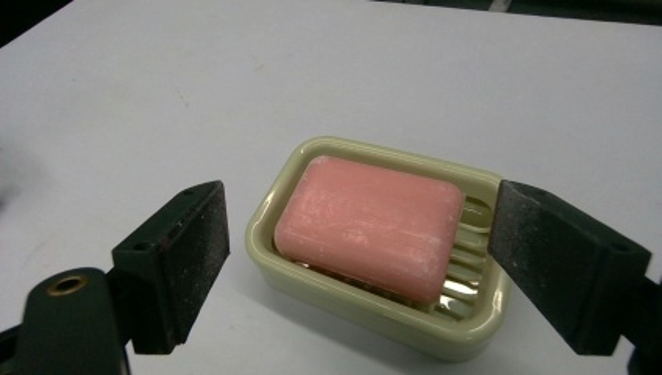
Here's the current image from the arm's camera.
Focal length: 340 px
Determine whether the soap dish at (375, 313) is located at a distance greater than 100 mm from the camera.
Yes.
The point at (325, 28) is how far from the camera? Roughly is fine.
I'd say 321 mm.
What's the z-distance of the point at (298, 172) from the camera? Roughly is fine.
Approximately 191 mm.
I want to know how far the point at (528, 33) is from the camera. Roughly is fine.
Roughly 268 mm from the viewpoint.
The point at (249, 335) is how far from the camera? Roughly is fine.
Close to 174 mm.
Could you estimate how far the point at (519, 169) is from the camera? Roughly is fine.
Around 200 mm.
Check: the point at (544, 285) nearer than 200 mm to camera?
Yes.
Say how far the soap dish at (375, 313) is from the point at (519, 169). Roughly is fine.
Best guess: 127 mm.
